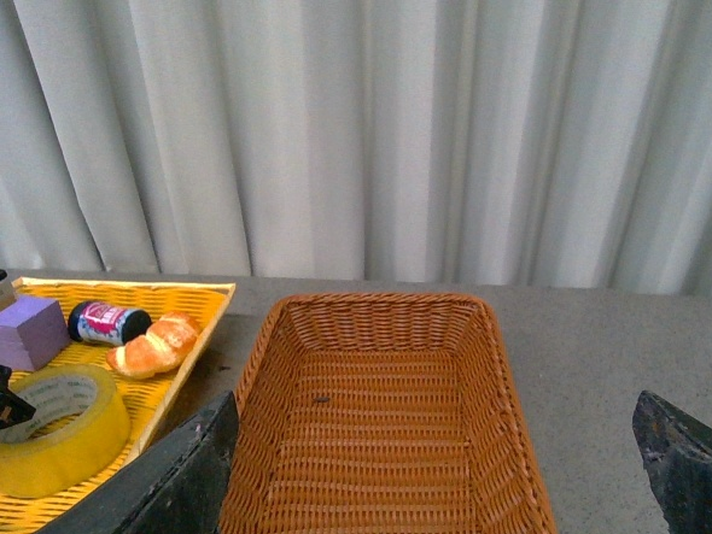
[request] After mirroring the image left-to-right, on which side of the gripper, right or left, would the tape sit?
[reply] right
[request] If the tape were nudged away from the picture's centre line, which way would it travel, right or left?
[reply] left
